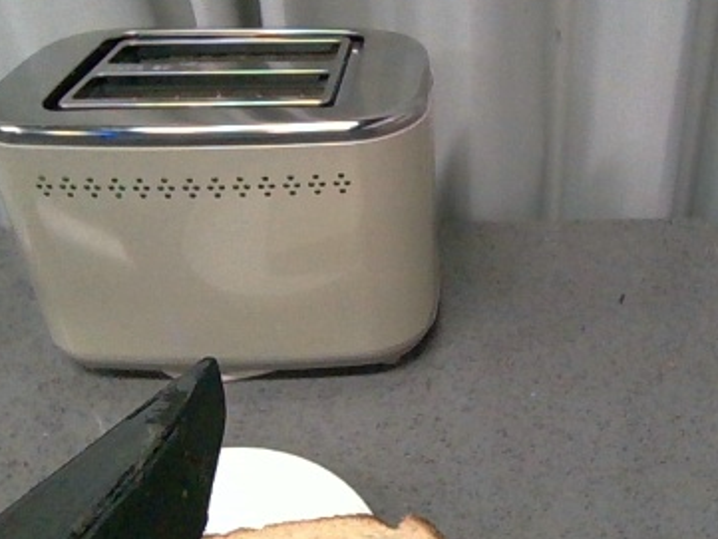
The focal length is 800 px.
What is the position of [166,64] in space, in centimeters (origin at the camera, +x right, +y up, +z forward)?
(-11.8, 12.7, 49.9)

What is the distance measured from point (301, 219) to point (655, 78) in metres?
0.315

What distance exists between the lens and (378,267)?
1.545ft

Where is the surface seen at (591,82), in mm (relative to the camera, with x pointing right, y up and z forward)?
(190, 153, 623)

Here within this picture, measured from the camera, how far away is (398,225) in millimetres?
460

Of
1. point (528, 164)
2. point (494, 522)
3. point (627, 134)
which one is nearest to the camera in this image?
point (494, 522)

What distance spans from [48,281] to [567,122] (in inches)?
16.34

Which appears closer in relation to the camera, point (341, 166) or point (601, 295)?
point (341, 166)

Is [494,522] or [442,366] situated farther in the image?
[442,366]

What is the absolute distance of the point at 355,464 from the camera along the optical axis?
0.469m

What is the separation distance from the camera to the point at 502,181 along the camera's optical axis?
2.193ft

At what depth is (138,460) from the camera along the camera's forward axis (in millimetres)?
83

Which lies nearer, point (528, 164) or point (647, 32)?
point (647, 32)

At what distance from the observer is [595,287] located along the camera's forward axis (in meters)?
0.583

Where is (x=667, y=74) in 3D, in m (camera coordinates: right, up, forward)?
(0.236, 0.149, 0.574)

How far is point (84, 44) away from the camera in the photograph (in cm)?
53.5

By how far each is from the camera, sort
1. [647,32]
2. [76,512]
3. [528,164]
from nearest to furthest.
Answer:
[76,512] → [647,32] → [528,164]

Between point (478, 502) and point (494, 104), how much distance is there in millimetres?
322

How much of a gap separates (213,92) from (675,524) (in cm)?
34.5

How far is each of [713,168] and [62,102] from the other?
0.510 metres

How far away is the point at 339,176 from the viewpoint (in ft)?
1.411

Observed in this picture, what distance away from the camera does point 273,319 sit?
49.2 cm

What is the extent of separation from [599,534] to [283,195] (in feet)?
0.804
